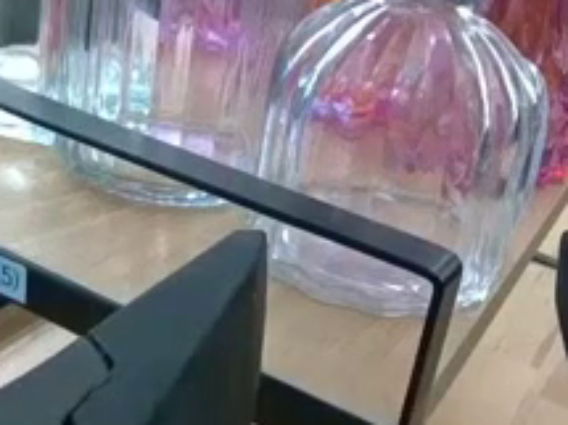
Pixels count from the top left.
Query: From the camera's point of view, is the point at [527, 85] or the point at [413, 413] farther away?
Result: Looks like the point at [527, 85].
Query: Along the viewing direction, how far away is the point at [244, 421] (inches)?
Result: Estimated at 3.7in.
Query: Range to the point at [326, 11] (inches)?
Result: Around 7.7in.
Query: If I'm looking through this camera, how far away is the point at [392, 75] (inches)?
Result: About 7.2in.
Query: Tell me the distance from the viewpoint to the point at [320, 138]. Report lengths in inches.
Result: I'd estimate 7.4in.
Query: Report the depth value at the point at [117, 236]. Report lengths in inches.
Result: Around 7.8in.
